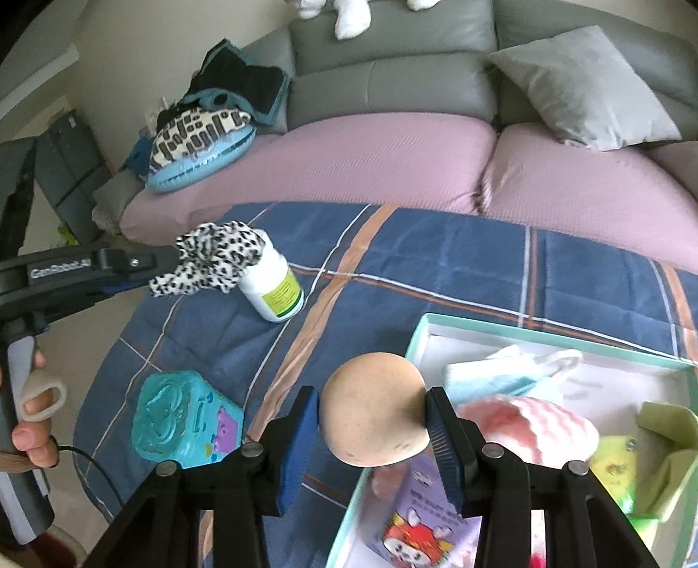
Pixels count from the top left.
Taking depth into account, the box at (x=426, y=332) and the blanket at (x=460, y=265) are 101 mm apart.
In the comparison between the box at (x=426, y=332) and the sofa at (x=388, y=158), the closer to the camera is the box.
The bottle at (x=271, y=284) is more remote from the camera than the tray at (x=550, y=338) by 96 mm.
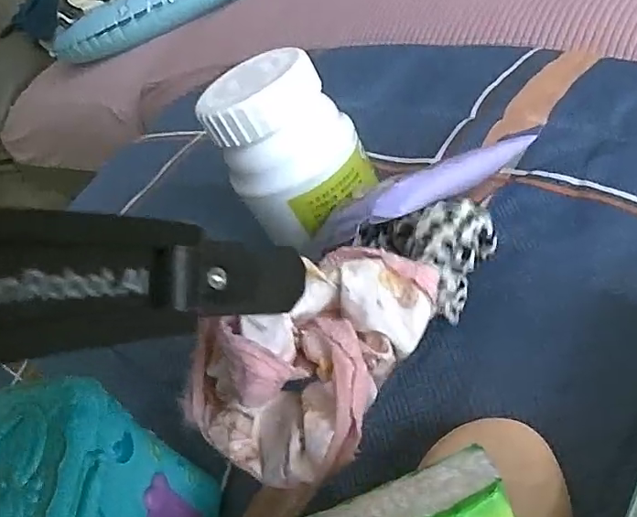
Taking depth into account, the beige round puff at (x=533, y=465) and the teal toy at (x=71, y=500) are 133 mm apart.
In the comparison between point (x=68, y=37) and the teal toy at (x=71, y=500), the closer to the camera is the teal toy at (x=71, y=500).
Point (x=252, y=126) is more remote from the camera than the beige round puff at (x=533, y=465) by 69 mm.
